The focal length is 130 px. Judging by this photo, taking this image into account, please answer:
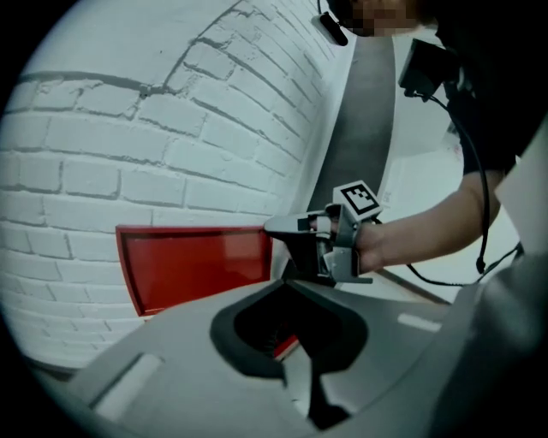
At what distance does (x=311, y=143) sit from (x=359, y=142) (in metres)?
0.153

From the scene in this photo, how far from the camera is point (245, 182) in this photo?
0.946 feet

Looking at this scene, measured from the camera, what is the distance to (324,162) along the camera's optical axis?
40.8cm

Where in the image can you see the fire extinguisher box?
(192, 268)

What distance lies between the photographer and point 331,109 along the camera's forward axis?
358 millimetres

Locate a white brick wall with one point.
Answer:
(128, 127)

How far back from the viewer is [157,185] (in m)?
0.169

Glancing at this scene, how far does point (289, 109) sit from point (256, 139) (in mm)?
139

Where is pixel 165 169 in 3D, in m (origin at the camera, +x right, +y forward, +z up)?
(-0.184, 0.171, 0.081)

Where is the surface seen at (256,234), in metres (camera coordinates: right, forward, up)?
(-0.054, 0.358, -0.048)

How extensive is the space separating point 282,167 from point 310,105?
0.224 m

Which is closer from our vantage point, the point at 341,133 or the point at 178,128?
the point at 178,128

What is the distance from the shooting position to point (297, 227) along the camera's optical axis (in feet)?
0.609

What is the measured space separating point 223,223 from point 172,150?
181mm

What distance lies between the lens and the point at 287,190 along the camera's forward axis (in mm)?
392

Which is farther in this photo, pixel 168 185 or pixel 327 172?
pixel 327 172

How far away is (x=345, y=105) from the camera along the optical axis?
0.343 metres

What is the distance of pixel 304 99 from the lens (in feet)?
0.965
